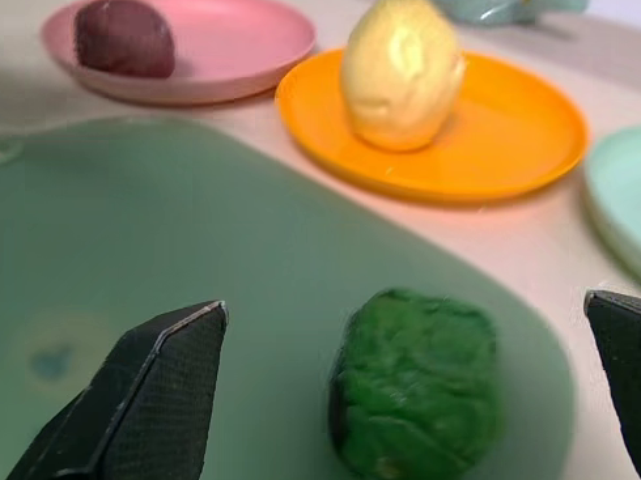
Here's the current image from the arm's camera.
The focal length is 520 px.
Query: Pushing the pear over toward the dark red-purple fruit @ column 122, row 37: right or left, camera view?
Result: Left
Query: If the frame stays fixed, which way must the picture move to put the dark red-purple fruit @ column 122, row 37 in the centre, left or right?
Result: Right
